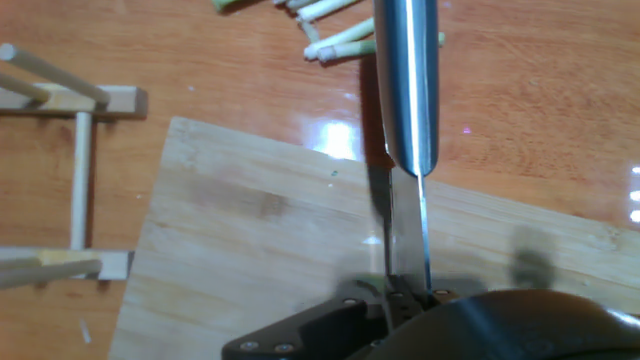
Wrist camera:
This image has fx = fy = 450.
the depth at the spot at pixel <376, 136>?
around 0.325 metres
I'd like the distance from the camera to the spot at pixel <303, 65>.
around 0.331 metres
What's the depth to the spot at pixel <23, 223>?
around 0.330 metres
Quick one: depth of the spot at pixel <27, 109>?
around 0.316 metres
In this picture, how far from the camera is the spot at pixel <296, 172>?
around 0.309 metres
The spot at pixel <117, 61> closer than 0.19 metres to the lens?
no
